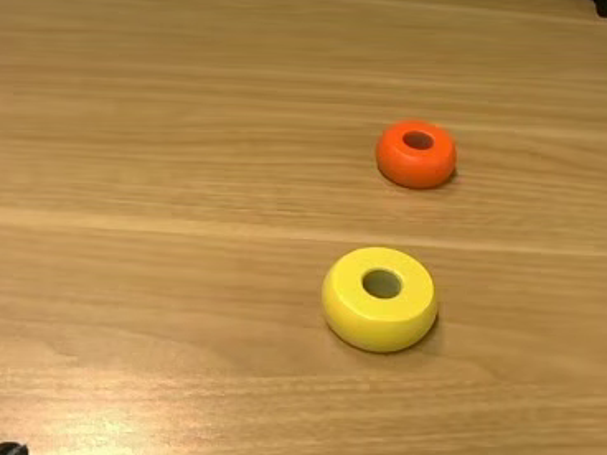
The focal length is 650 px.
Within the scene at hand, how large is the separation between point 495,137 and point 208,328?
0.222 metres

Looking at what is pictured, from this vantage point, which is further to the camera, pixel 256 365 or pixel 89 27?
pixel 89 27

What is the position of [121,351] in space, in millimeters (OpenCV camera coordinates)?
(-71, 49, 252)

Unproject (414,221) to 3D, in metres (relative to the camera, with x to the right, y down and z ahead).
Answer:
(0.056, -0.003, 0.325)

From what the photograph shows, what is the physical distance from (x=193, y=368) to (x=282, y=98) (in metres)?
0.206

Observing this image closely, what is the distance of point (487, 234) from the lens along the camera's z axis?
32.2 cm

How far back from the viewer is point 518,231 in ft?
1.069

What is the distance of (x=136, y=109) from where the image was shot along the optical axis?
0.380 m

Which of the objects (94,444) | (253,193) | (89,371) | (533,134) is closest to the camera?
(94,444)

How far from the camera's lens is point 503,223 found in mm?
329

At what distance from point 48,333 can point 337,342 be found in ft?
0.375

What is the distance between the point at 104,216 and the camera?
309 millimetres

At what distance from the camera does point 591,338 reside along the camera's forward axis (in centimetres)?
27.5

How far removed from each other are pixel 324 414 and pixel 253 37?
30.5 centimetres

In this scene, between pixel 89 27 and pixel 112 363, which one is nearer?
pixel 112 363

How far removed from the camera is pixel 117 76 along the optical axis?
0.407 metres

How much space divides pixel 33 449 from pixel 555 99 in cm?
37.4

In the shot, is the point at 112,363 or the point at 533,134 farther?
the point at 533,134

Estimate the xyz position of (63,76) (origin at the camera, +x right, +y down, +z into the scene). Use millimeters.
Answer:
(-145, -91, 401)

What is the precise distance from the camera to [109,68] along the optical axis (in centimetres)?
41.3

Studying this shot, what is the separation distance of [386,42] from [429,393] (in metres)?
0.302

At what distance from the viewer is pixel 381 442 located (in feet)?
0.754

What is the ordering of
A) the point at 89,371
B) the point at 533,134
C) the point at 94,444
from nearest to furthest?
the point at 94,444 → the point at 89,371 → the point at 533,134
